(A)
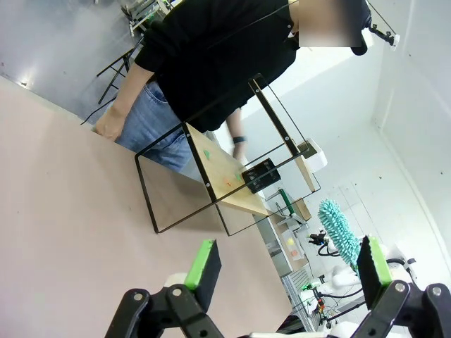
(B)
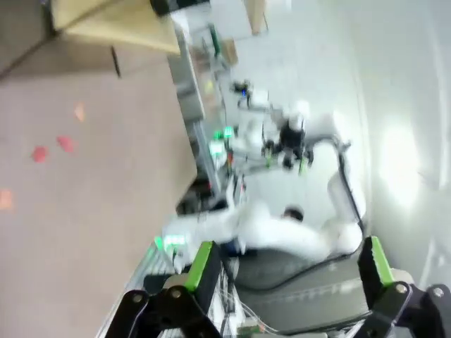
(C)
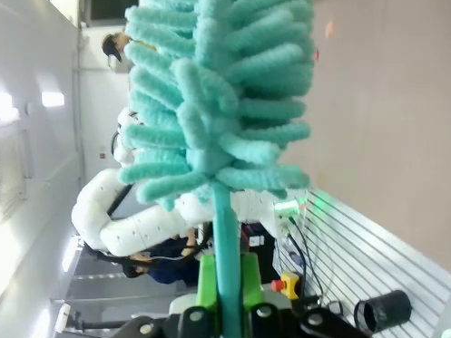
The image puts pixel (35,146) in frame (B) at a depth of 34.2 cm.
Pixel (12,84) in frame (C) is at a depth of 280.3 cm.
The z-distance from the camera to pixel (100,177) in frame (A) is 57.0 cm.
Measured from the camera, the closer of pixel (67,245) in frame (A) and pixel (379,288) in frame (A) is pixel (379,288) in frame (A).
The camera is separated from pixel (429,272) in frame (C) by 51.0 cm.
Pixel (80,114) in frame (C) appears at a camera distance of 579.6 cm.
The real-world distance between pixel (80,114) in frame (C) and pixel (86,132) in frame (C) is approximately 37.3 cm.
